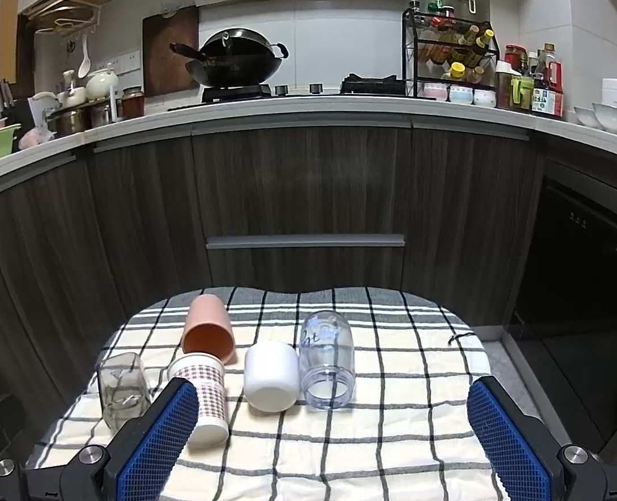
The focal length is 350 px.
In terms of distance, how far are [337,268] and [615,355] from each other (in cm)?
78.7

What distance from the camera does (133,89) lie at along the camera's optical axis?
1219mm

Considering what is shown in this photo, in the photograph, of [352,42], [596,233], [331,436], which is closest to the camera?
[331,436]

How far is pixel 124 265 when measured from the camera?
107.2 centimetres

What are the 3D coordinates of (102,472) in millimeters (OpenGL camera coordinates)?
(-50, -51, -60)

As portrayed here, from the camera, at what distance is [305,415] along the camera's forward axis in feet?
1.240

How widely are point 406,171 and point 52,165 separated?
983mm

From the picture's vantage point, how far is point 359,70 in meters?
1.301

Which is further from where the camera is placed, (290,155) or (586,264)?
(290,155)

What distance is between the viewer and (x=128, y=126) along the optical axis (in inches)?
33.67

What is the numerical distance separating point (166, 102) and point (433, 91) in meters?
1.081

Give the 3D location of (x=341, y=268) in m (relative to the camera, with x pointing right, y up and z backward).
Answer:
(0.099, -0.054, -1.038)

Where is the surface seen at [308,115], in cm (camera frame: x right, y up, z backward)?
(-0.4, 34.9, -86.2)

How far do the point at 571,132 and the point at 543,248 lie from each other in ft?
1.181

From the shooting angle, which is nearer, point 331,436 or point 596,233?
point 331,436

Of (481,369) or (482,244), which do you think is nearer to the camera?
(481,369)

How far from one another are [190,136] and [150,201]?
0.235 m

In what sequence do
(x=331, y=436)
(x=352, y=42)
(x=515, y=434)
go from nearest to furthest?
(x=515, y=434)
(x=331, y=436)
(x=352, y=42)

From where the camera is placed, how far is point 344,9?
3.888 ft

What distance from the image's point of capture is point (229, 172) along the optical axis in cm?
93.6

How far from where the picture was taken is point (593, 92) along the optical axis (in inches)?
28.68

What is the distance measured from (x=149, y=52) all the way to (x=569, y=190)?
162.8cm

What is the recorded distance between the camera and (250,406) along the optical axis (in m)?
0.392
